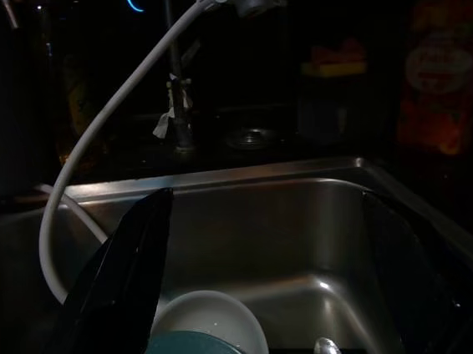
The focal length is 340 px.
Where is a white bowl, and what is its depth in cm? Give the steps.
Position in the image: (211, 312)
Opposite edges: (162, 311), (261, 327)
Apparent span = sqrt((261 - 162)^2 + (327 - 311)^2) = 100 px
Actual span: about 12.1 cm
Distance = focal length * actual span / apparent span = 340 * 12.1 / 100 = 41.1 cm
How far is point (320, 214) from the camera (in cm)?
48.5
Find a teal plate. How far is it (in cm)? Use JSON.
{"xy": [181, 341], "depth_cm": 38.6}
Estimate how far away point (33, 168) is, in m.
0.436
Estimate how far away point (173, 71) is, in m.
0.479
